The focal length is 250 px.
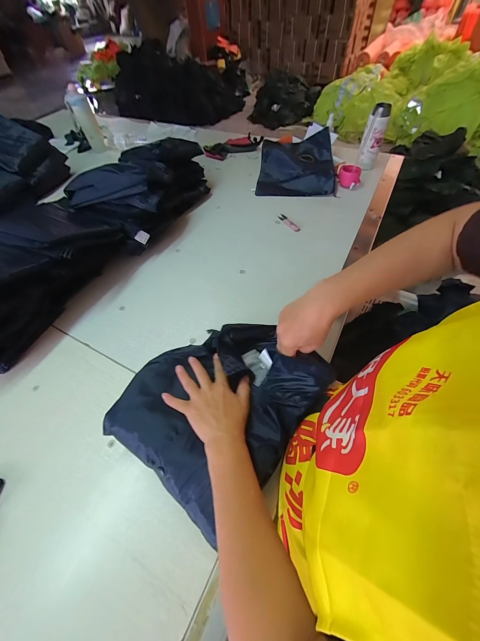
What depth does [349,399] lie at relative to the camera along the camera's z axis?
0.874 feet

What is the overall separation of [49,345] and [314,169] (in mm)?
965

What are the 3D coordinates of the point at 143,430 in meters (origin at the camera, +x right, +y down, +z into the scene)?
(-0.146, 0.166, 0.372)

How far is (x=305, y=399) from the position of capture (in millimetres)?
380

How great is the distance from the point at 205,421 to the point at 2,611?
36.9cm

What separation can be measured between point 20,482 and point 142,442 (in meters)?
0.254

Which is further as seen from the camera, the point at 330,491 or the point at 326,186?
the point at 326,186

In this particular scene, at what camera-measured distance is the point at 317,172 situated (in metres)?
0.861

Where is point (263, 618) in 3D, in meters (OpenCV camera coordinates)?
(0.020, 0.253, 0.210)

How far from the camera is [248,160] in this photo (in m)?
1.032

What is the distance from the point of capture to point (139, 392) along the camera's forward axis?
40.1 centimetres

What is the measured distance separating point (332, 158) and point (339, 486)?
3.461 ft

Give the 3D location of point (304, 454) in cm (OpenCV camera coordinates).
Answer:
(8.8, 18.2, 33.6)

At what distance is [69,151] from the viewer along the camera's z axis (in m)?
1.203

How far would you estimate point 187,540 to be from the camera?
14.47 inches

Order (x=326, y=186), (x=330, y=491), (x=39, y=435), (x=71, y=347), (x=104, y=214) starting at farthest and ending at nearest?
(x=326, y=186) → (x=104, y=214) → (x=71, y=347) → (x=39, y=435) → (x=330, y=491)

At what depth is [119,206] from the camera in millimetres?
668

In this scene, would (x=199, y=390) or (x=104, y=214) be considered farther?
(x=104, y=214)

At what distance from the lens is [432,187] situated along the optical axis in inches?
52.97

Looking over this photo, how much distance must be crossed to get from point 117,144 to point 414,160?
148.5 cm

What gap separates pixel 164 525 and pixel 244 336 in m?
0.319

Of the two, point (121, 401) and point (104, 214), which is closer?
point (121, 401)

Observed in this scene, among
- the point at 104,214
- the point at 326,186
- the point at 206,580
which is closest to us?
the point at 206,580
